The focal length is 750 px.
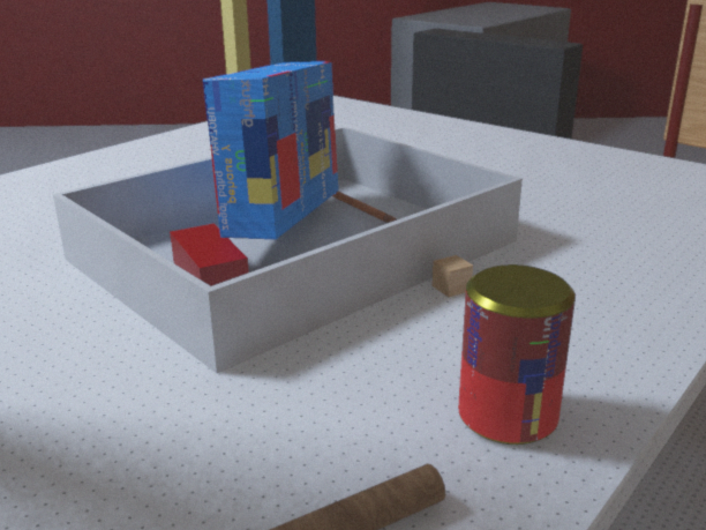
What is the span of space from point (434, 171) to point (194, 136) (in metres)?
0.510

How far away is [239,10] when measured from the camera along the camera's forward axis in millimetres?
2223

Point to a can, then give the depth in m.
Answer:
(515, 352), 0.491 m

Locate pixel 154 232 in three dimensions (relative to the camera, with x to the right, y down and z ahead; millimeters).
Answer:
(-230, -37, 871)

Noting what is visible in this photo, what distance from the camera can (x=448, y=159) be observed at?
887 millimetres

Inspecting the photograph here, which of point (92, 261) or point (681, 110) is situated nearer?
point (92, 261)

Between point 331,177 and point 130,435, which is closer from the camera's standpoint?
point 130,435

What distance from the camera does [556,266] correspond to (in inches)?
31.18

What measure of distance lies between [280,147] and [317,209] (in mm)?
194

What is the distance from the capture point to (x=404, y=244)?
2.365ft

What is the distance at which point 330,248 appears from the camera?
65.6 cm

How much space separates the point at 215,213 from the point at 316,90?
19.8cm

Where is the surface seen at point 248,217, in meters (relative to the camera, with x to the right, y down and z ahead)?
(-0.105, -0.047, 0.753)

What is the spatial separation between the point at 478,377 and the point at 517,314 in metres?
0.060

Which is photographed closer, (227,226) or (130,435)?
(130,435)

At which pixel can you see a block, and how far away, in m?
(208, 254), 0.732 m

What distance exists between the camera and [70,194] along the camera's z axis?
0.791m

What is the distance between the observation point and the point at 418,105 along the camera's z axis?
259.8 cm

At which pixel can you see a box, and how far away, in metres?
(271, 146), 0.731 metres

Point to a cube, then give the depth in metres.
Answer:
(451, 275), 0.721 metres

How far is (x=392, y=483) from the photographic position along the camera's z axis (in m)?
0.457
